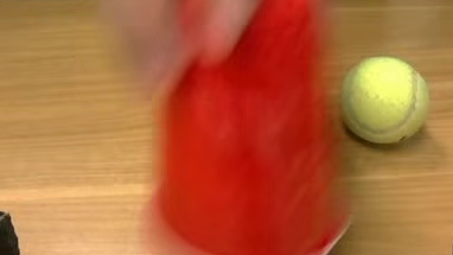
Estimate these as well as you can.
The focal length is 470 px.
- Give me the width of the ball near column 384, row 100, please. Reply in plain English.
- Around 6.0 cm across.
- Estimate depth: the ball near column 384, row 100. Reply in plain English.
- About 31.4 cm from the camera.
